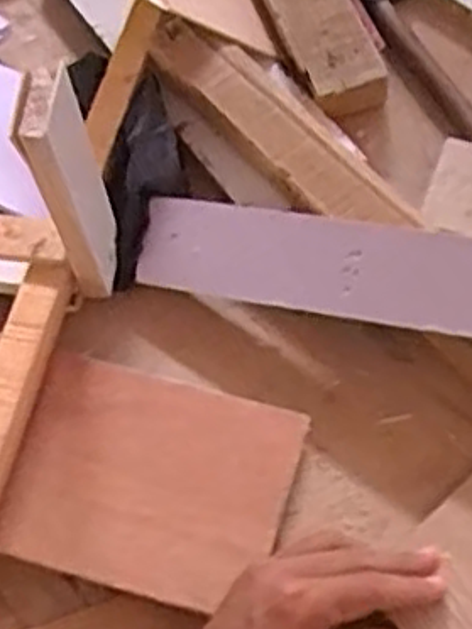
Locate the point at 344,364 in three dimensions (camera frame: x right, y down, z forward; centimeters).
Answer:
(7.2, 3.3, 64.4)

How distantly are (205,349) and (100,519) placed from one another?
0.133 m

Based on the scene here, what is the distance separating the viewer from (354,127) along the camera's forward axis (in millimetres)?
736

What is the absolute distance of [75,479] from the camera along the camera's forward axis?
2.011ft

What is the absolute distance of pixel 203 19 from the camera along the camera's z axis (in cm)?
70.0

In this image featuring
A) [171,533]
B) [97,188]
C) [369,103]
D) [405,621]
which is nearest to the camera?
[405,621]

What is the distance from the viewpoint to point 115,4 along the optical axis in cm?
79.8

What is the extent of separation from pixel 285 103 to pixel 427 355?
21.3 centimetres

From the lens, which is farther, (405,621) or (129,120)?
(129,120)

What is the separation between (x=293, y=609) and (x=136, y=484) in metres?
0.149

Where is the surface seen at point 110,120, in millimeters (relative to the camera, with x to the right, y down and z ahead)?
(-92, -142, 704)

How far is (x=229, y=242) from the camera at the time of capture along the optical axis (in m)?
0.654

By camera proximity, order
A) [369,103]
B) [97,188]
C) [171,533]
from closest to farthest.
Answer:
[171,533], [97,188], [369,103]

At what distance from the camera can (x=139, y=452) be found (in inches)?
24.32

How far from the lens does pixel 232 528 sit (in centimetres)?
58.7

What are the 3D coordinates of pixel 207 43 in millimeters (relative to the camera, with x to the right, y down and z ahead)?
(-22, -202, 705)

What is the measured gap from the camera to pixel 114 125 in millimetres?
703

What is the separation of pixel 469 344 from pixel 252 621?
0.221 m

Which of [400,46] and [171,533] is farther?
[400,46]

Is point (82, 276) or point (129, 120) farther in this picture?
point (129, 120)

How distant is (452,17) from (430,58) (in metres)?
0.046

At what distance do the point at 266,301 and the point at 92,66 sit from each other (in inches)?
9.52

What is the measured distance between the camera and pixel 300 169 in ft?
2.163
